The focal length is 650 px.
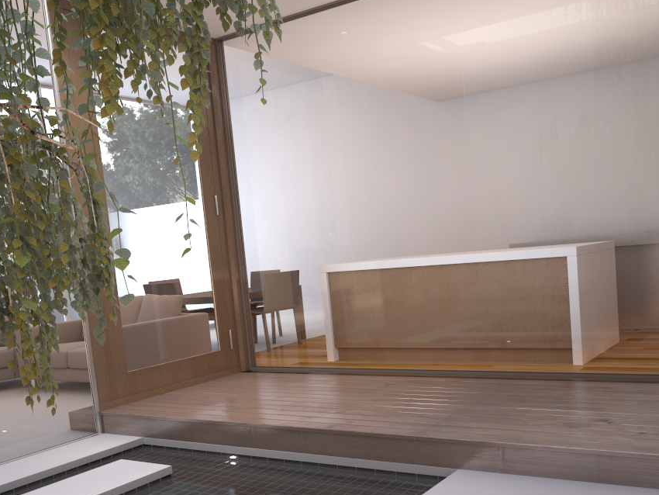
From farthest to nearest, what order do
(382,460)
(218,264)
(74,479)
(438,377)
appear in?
(218,264)
(438,377)
(74,479)
(382,460)

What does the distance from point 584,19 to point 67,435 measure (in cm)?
376

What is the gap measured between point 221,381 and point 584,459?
10.2 feet

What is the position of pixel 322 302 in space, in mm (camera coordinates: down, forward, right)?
(390, 4730, -43)

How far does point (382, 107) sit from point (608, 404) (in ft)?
7.85

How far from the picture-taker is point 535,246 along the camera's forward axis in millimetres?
3632

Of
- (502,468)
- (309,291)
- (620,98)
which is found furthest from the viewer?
(309,291)

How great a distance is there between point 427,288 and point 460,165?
0.80m

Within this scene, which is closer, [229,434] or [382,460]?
[382,460]

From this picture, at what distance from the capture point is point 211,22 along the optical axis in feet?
16.0

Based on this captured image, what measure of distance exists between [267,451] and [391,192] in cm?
176

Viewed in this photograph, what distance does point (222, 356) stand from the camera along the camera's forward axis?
201 inches

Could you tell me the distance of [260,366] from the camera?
5169 mm

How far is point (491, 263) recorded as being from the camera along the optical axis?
3.82 meters

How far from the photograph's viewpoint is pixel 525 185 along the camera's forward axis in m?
3.66

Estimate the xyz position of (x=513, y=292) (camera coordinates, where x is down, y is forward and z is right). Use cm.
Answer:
(26, 374, 107)

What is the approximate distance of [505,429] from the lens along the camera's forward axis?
275cm

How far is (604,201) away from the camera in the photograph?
335 centimetres

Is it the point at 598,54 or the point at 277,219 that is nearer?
the point at 598,54

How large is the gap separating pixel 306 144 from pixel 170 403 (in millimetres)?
1891

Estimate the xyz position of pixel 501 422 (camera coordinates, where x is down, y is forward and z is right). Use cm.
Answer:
(80, 286, 78)

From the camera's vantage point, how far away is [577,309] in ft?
11.4
